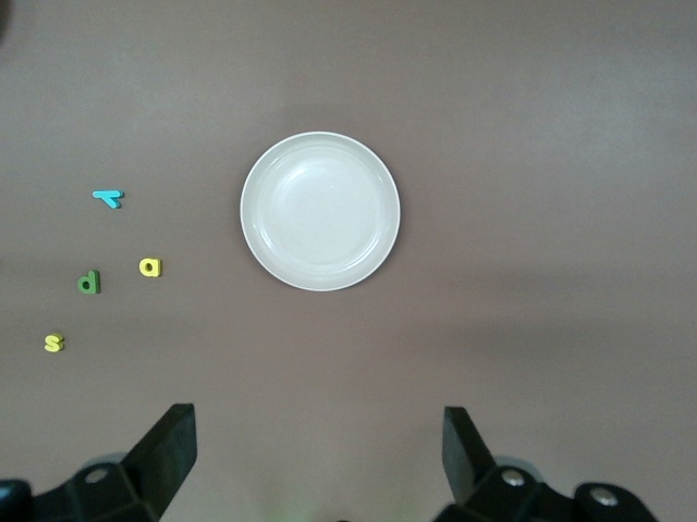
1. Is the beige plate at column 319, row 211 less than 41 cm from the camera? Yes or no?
no
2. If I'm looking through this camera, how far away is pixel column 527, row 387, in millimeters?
approximately 598 mm
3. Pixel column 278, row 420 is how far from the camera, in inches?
approximately 24.2 in
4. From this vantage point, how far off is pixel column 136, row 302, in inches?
approximately 22.7 in
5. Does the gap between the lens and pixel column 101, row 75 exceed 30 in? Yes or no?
no
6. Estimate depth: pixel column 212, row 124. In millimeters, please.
approximately 526 mm
